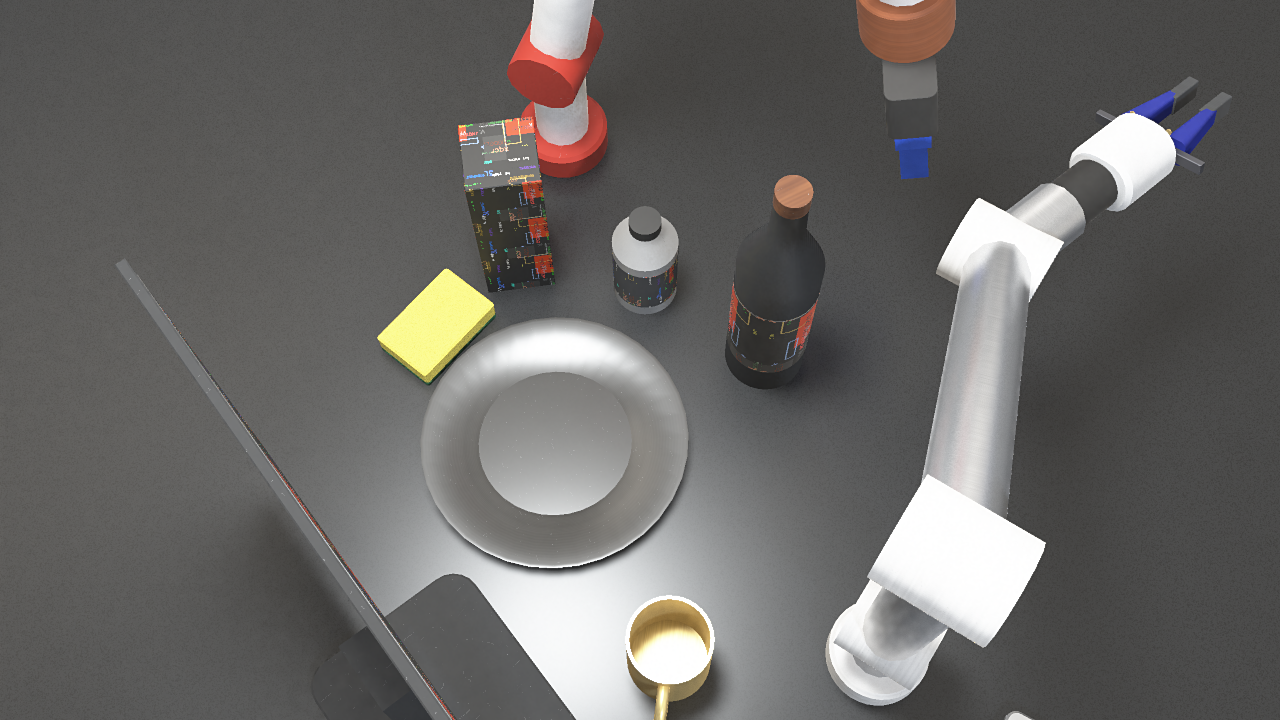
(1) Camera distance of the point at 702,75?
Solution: 1.46 metres.
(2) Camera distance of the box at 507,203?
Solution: 1.20 metres.
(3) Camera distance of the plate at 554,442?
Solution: 1.28 metres.
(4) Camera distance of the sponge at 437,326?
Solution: 1.30 metres.
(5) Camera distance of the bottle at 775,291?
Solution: 1.13 metres.
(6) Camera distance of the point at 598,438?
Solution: 1.28 metres.
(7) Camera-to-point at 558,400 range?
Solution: 1.30 metres.
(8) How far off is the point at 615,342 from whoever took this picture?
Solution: 1.31 metres.
